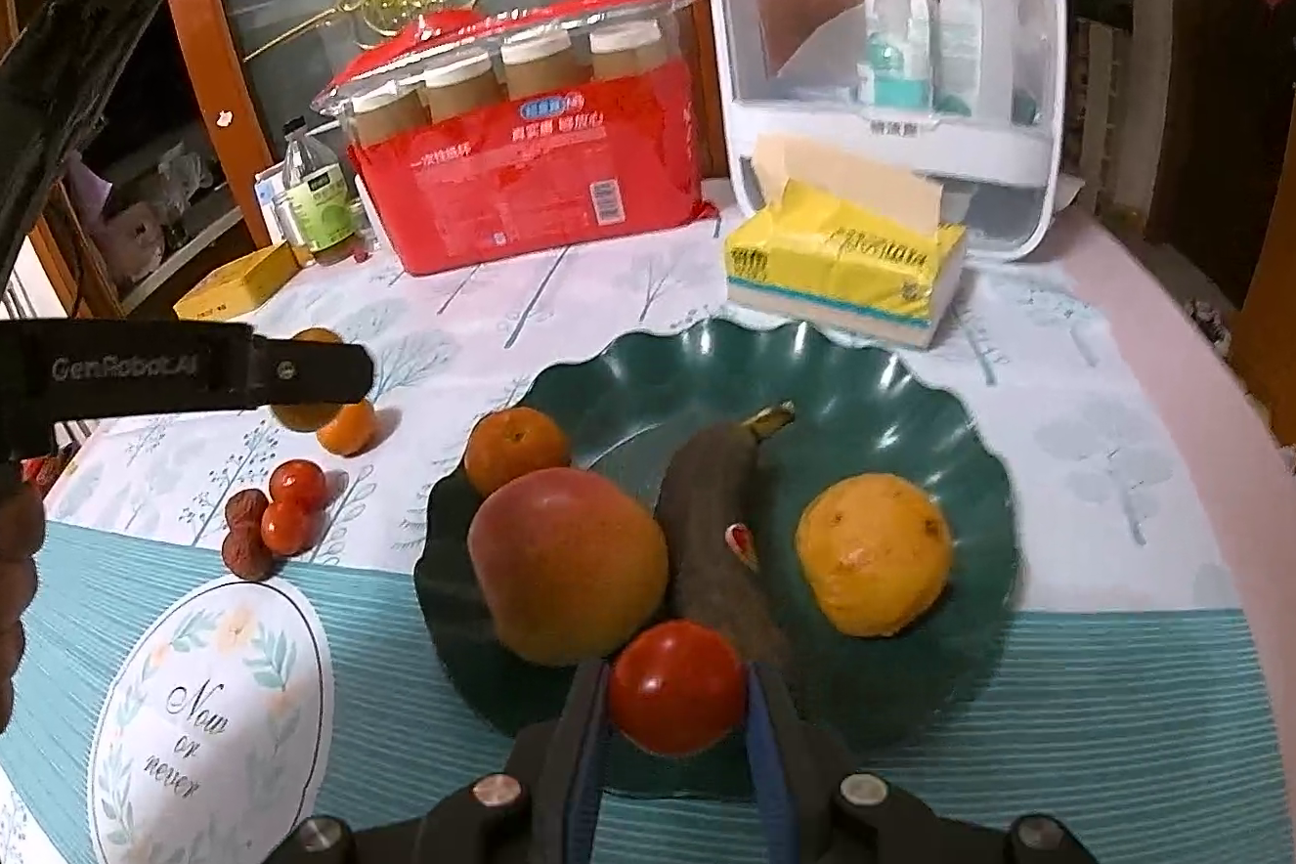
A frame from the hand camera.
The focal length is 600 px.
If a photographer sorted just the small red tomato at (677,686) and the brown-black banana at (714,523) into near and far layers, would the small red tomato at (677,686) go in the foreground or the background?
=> the foreground
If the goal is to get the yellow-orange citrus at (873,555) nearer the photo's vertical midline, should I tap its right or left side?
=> right
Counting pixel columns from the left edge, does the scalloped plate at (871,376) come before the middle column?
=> no
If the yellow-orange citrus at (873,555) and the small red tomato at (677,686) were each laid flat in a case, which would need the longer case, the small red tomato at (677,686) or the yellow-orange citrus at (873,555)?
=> the yellow-orange citrus
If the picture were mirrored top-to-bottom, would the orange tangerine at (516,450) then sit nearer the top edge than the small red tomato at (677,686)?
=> no
